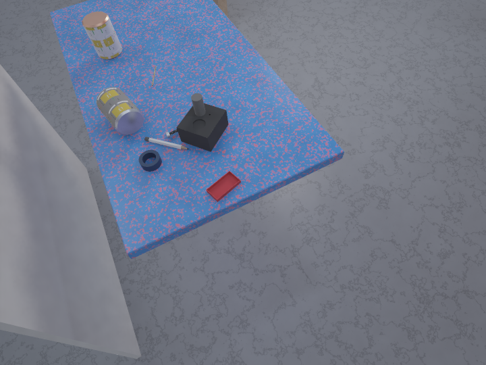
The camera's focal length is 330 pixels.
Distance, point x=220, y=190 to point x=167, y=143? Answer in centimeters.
18.4 cm
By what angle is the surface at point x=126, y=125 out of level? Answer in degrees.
90°
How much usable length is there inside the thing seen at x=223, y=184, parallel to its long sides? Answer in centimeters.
6.6 cm
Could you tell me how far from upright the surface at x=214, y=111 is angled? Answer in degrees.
90°
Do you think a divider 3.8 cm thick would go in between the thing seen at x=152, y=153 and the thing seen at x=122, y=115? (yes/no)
yes
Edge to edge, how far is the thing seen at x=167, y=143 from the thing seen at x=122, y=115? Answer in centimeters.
3.4 cm
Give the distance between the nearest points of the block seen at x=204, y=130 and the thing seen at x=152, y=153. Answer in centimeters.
6.4 cm
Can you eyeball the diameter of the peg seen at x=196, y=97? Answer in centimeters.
2.5 cm
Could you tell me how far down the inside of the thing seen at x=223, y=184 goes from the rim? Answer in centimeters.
0.8 cm
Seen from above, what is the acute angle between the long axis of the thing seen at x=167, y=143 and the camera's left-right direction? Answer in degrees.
19°
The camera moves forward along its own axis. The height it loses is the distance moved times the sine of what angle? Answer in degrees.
58°
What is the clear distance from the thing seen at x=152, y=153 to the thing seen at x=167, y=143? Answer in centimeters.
2.9 cm
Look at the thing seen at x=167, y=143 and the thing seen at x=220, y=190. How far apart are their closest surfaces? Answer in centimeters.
11.7 cm
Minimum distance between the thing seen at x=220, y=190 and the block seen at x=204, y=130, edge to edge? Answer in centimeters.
7.7 cm
